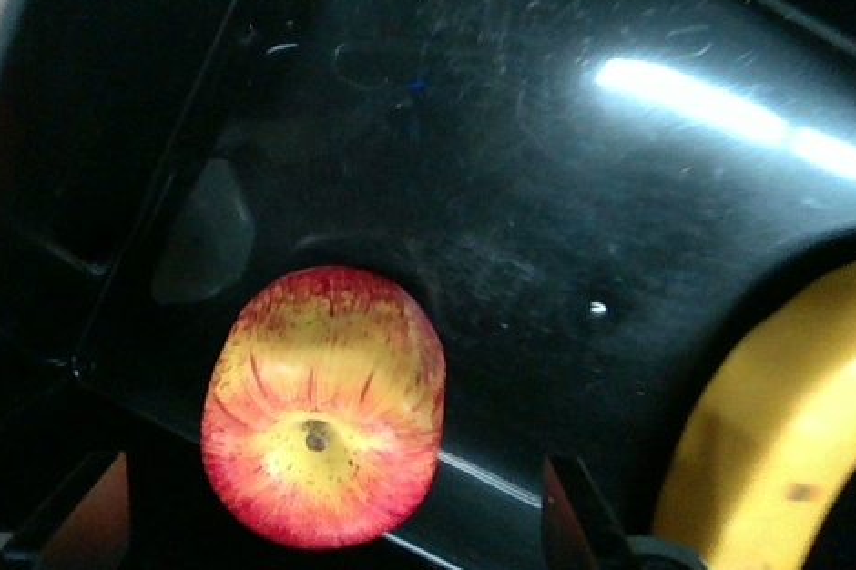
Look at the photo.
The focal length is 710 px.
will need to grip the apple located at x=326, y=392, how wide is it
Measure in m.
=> roughly 0.060 meters
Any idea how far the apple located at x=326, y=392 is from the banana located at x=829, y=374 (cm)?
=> Approximately 13.9 centimeters.
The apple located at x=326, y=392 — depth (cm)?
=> The camera is 17.3 centimeters from the apple located at x=326, y=392.
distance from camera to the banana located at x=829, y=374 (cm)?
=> I'd estimate 19.4 centimeters.
